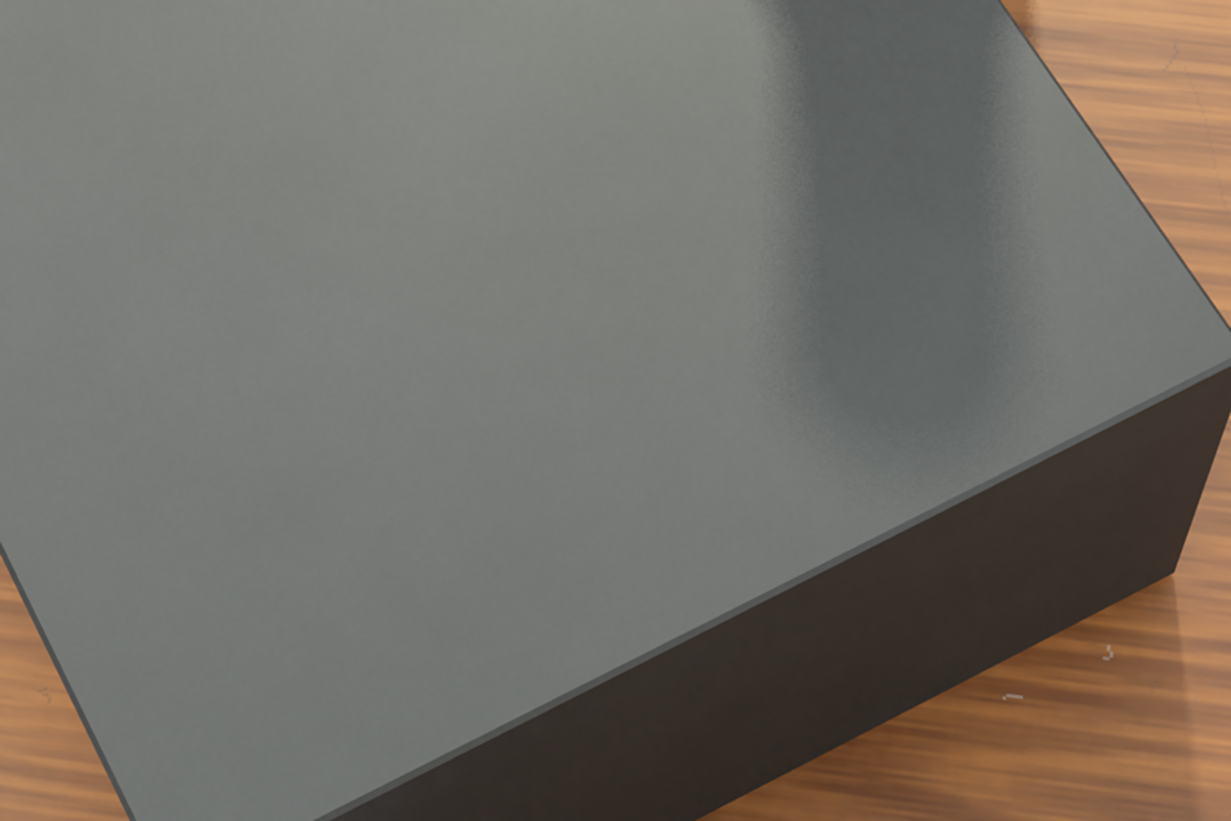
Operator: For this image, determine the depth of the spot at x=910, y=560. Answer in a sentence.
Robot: That's 453 mm.
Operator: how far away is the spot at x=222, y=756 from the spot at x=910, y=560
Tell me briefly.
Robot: Just about 102 mm.
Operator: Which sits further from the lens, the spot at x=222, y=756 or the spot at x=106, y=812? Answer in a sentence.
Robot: The more distant is the spot at x=106, y=812.
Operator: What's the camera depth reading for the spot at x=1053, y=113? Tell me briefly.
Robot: Estimated at 469 mm.
